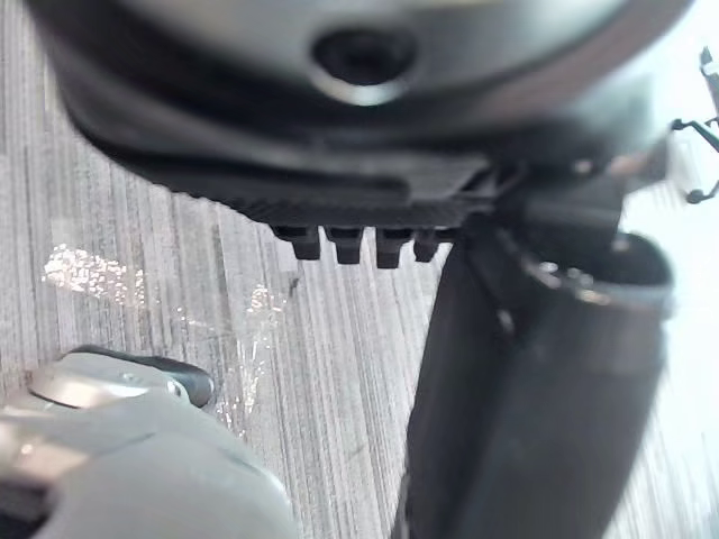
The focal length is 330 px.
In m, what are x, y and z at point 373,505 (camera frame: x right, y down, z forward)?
(-0.003, 0.417, 0.642)

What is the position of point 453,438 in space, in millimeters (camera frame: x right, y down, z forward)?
(13, 24, 54)

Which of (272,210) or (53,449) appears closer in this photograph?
(272,210)

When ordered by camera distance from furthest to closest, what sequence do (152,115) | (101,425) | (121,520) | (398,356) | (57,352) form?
(398,356)
(57,352)
(101,425)
(121,520)
(152,115)

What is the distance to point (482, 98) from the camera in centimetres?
4.3

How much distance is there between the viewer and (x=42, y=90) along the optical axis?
0.502 meters

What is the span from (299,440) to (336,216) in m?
0.606

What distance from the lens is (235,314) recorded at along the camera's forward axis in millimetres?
564

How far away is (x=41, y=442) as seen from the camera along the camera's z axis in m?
0.151

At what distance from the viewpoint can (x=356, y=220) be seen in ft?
0.230

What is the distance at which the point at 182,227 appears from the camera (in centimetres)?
54.9

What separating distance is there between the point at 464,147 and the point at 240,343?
22.79 inches

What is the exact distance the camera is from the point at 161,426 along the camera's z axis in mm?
199

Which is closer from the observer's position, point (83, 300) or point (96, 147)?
point (96, 147)

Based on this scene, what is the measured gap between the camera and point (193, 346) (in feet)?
1.761

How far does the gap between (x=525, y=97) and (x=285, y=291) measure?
586mm

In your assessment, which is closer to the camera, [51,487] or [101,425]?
[51,487]

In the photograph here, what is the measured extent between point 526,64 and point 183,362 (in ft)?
1.977

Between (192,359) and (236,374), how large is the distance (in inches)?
2.79

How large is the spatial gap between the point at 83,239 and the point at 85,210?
1.79 inches

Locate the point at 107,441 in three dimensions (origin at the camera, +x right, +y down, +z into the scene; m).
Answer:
(-0.129, 0.074, 0.161)

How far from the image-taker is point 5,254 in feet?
1.531

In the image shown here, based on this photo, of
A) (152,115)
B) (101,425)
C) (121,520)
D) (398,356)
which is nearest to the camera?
(152,115)
